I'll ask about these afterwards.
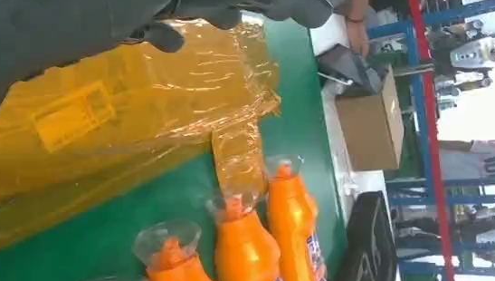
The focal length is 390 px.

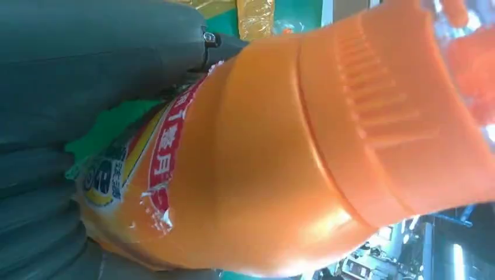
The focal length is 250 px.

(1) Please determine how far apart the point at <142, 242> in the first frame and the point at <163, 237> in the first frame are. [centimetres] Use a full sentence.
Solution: As the crow flies, the point at <142, 242> in the first frame to the point at <163, 237> in the first frame is 2.0 centimeters.
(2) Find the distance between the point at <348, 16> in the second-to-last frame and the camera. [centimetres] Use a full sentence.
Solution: The camera sees the point at <348, 16> in the second-to-last frame at a depth of 119.7 centimeters.
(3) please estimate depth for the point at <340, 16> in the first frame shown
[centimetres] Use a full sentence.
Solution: The point at <340, 16> in the first frame shown is at a depth of 115.1 centimeters.
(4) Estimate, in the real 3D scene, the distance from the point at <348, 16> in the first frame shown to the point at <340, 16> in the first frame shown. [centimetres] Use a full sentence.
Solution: Going straight from the point at <348, 16> in the first frame shown to the point at <340, 16> in the first frame shown covers 6.1 centimeters.
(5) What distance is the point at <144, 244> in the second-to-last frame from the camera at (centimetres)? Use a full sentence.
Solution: Seen from the camera, the point at <144, 244> in the second-to-last frame lies at a depth of 36.1 centimeters.
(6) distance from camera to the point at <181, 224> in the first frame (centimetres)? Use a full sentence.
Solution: The point at <181, 224> in the first frame is at a depth of 41.5 centimeters.
